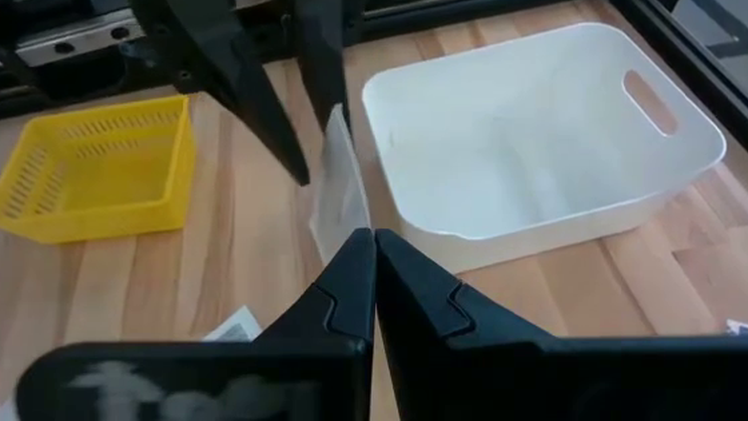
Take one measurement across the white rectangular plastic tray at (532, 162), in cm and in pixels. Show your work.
True size ≈ 15.1 cm
Edge pixels: (523, 39), (574, 242)
Apparent size = √((574 − 523)² + (242 − 39)²) = 209 px
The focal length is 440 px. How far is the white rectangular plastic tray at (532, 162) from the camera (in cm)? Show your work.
Depth = focal length × true size / apparent size = 440 × 15.1 / 209 = 31.8 cm
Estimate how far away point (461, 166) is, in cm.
35.4
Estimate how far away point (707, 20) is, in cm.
161.5
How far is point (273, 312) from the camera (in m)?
0.310
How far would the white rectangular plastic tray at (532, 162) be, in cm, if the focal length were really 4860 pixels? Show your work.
Depth = focal length × true size / apparent size = 4860 × 15.1 / 209 = 351.1 cm
